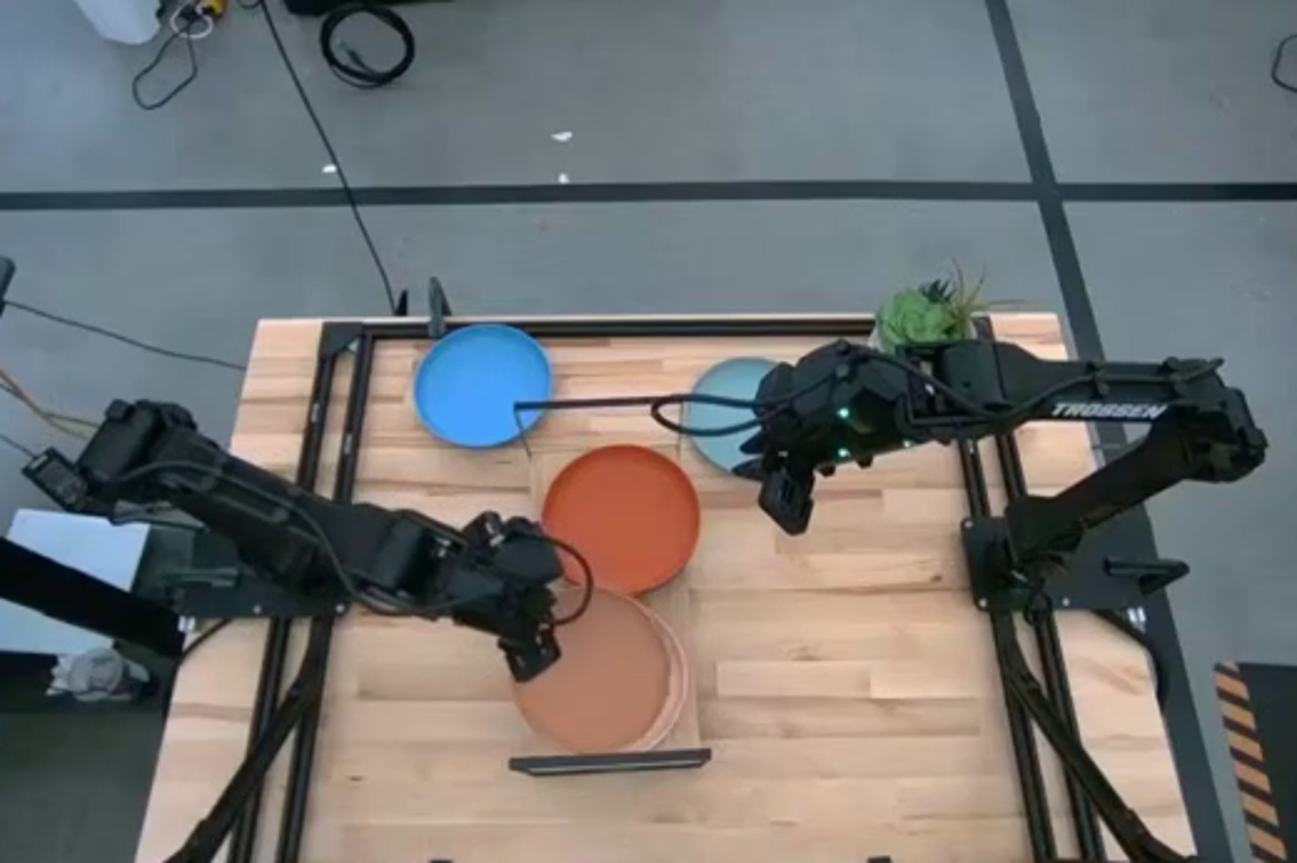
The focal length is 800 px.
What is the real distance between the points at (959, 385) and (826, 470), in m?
0.160
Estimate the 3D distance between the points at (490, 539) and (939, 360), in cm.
48.1
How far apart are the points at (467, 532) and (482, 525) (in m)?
0.021
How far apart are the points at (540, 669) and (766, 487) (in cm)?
29.1
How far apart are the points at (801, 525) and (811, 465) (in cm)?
6.3
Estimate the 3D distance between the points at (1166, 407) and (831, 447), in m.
0.261
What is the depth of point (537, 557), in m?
0.785
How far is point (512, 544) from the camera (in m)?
0.796
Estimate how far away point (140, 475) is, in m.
0.643
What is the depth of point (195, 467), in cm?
64.6
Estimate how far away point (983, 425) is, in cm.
61.9
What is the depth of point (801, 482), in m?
0.718
